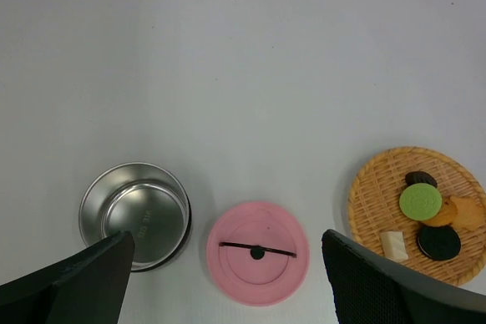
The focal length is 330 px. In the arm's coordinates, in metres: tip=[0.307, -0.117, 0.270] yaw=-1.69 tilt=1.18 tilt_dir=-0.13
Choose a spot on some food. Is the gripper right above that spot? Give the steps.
Food: at (420, 200)
Spot straight below the gripper: (222, 277)
Error right in the image ≈ 0.238 m
Error up in the image ≈ 0.087 m
Image right, in the arm's axes = (cos(yaw), sin(yaw)) = (cos(-1.69), sin(-1.69)) = (-0.119, -0.993)
Image up, in the arm's axes = (-sin(yaw), cos(yaw)) = (0.993, -0.119)
Move = error right * image right + error up * image up = 0.238 * (-0.119, -0.993) + 0.087 * (0.993, -0.119) = (0.058, -0.247) m
Goal = tip + move = (0.307, -0.117) + (0.058, -0.247) = (0.365, -0.364) m
Length of the move = sqrt(0.058^2 + (-0.247)^2) = 0.254 m
Lined up (within 0.02 m)? 0.254 >= 0.02, so no
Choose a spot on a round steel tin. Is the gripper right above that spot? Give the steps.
Round steel tin: at (134, 215)
Spot straight below the gripper: (222, 277)
Error right in the image ≈ -0.109 m
Error up in the image ≈ 0.075 m
Image right, in the arm's axes = (cos(yaw), sin(yaw)) = (cos(-1.69), sin(-1.69)) = (-0.119, -0.993)
Image up, in the arm's axes = (-sin(yaw), cos(yaw)) = (0.993, -0.119)
Move = error right * image right + error up * image up = -0.109 * (-0.119, -0.993) + 0.075 * (0.993, -0.119) = (0.087, 0.099) m
Goal = tip + move = (0.307, -0.117) + (0.087, 0.099) = (0.394, -0.018) m
Length of the move = sqrt(0.087^2 + 0.099^2) = 0.132 m
Lined up (within 0.02 m)? 0.132 >= 0.02, so no
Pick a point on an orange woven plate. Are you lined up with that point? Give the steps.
Orange woven plate: at (369, 192)
Spot straight below the gripper: (222, 277)
Error right in the image ≈ 0.184 m
Error up in the image ≈ 0.103 m
Image right, in the arm's axes = (cos(yaw), sin(yaw)) = (cos(-1.69), sin(-1.69)) = (-0.119, -0.993)
Image up, in the arm's axes = (-sin(yaw), cos(yaw)) = (0.993, -0.119)
Move = error right * image right + error up * image up = 0.184 * (-0.119, -0.993) + 0.103 * (0.993, -0.119) = (0.080, -0.195) m
Goal = tip + move = (0.307, -0.117) + (0.080, -0.195) = (0.387, -0.312) m
Length of the move = sqrt(0.080^2 + (-0.195)^2) = 0.211 m
Lined up (within 0.02 m)? 0.211 >= 0.02, so no
